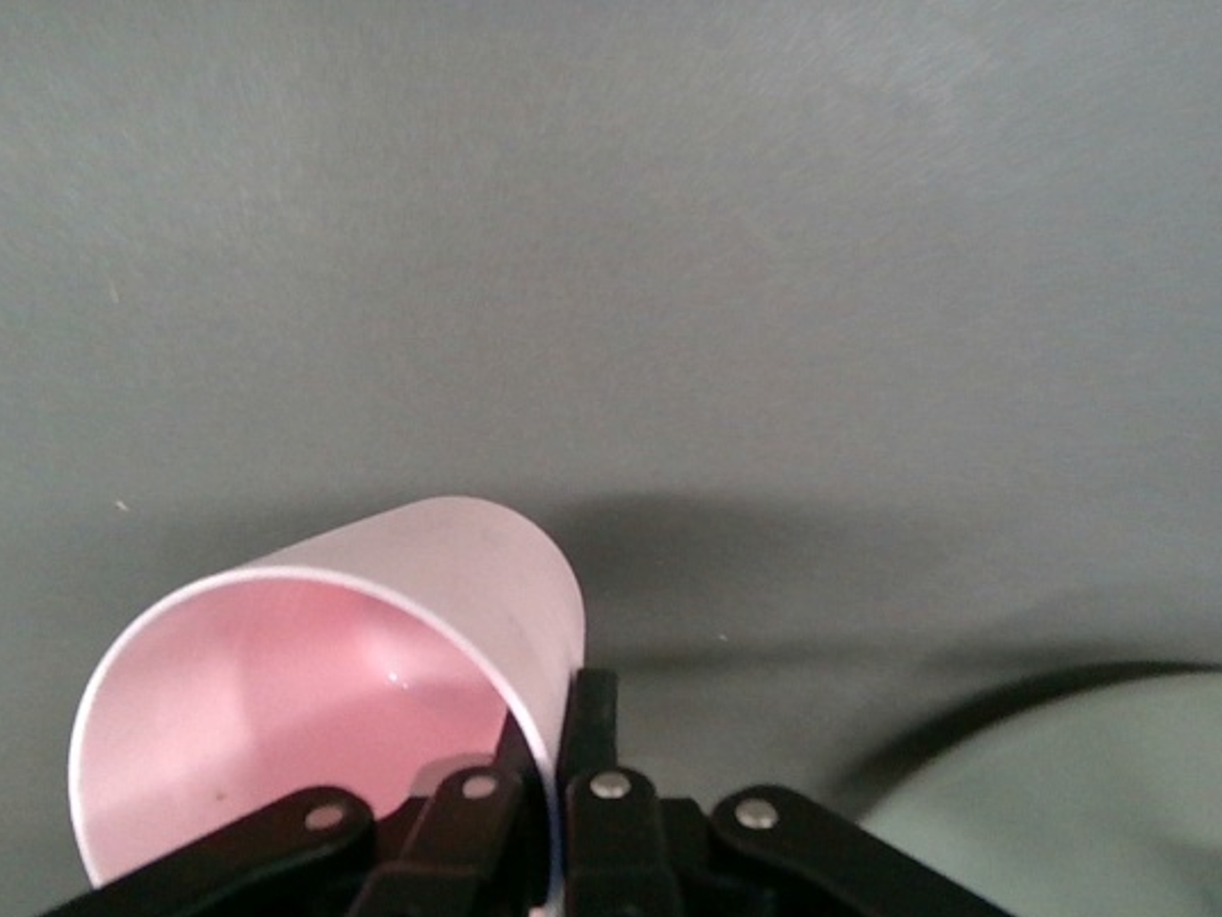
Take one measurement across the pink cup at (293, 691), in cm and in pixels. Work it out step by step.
Actual span ~ 7.2 cm
Opposite edges: (101, 661), (560, 735)
Apparent span = sqrt((560 - 101)**2 + (735 - 661)**2) = 465 px
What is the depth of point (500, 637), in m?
0.14
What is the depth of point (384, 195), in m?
0.23
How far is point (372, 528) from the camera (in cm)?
18.2
